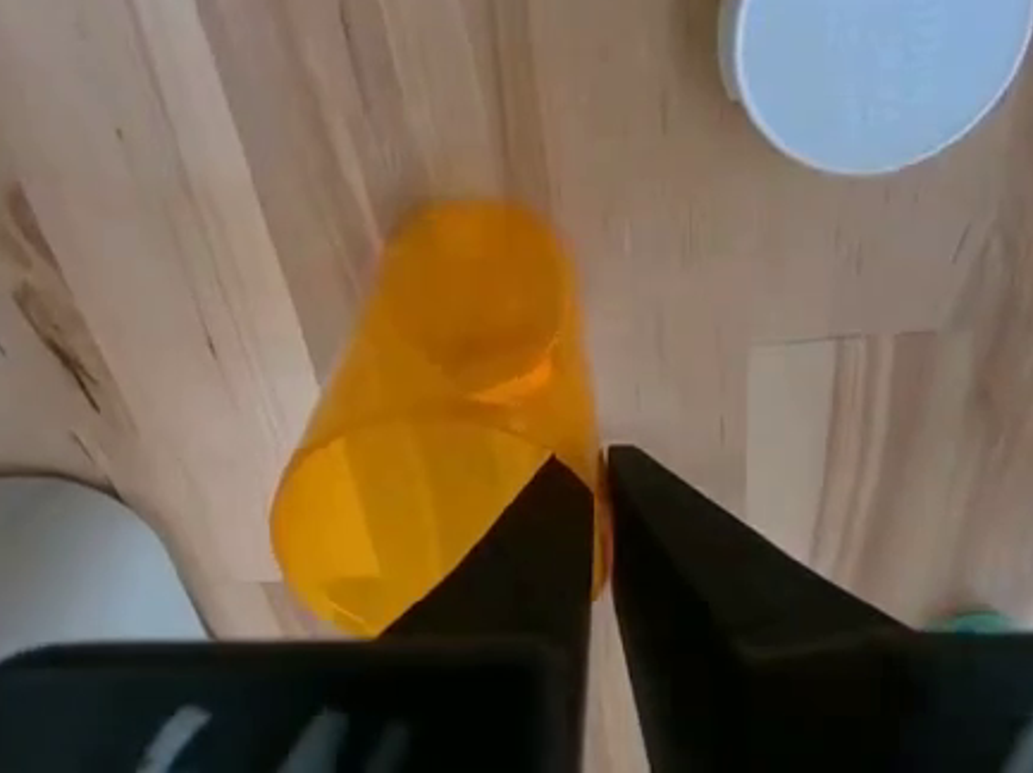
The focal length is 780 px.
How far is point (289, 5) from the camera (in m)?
0.124
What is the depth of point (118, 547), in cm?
17.2
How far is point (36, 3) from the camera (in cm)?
12.5
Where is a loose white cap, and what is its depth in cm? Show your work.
Location: (879, 34)
Edges: (724, 45), (1029, 45)
Apparent span = 1029 - 724 = 305 px
Physical span ~ 4.7 cm
Depth = focal length * physical span / apparent span = 780 * 4.7 / 305 = 12.0 cm
